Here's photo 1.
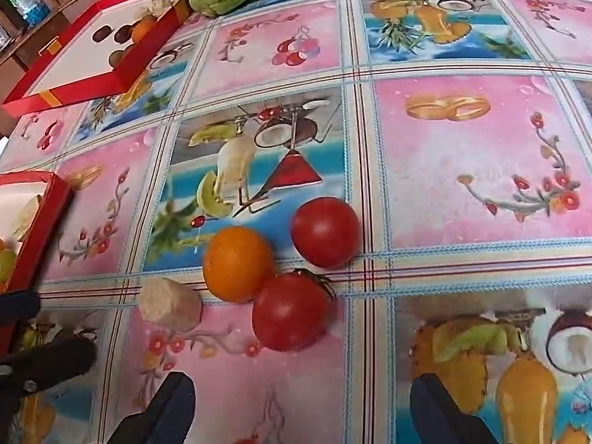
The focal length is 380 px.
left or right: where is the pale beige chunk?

left

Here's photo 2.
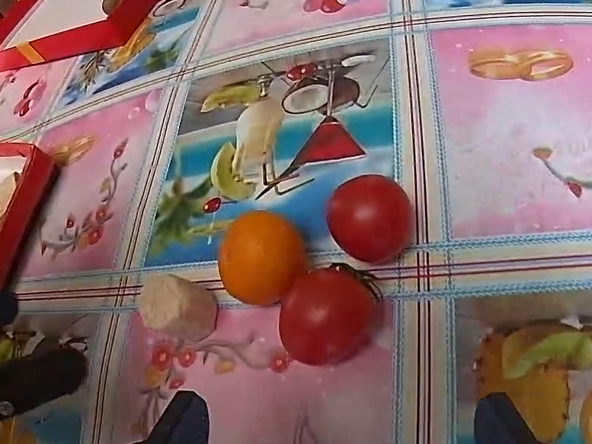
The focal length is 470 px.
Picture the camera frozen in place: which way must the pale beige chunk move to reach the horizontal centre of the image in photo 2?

right

